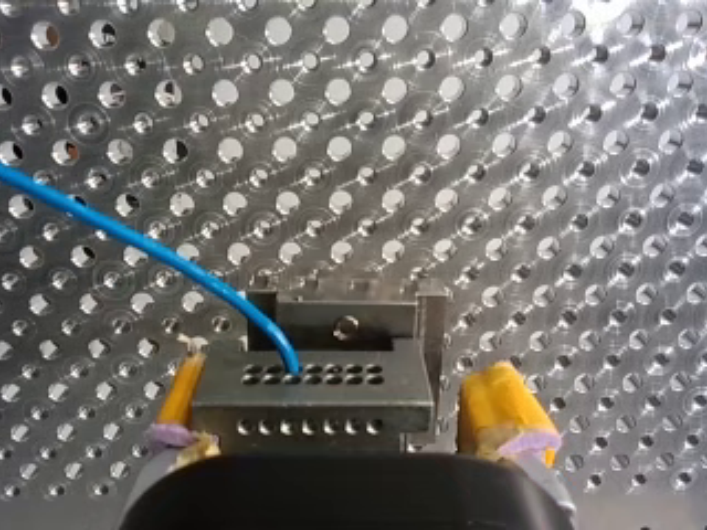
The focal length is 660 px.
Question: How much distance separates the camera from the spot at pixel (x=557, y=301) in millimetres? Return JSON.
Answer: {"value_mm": 267}

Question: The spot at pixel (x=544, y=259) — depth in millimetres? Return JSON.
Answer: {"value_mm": 261}

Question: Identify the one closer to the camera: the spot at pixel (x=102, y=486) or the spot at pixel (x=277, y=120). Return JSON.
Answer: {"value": "spot at pixel (x=277, y=120)"}

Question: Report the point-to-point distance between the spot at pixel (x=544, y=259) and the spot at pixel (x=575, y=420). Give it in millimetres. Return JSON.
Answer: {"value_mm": 78}

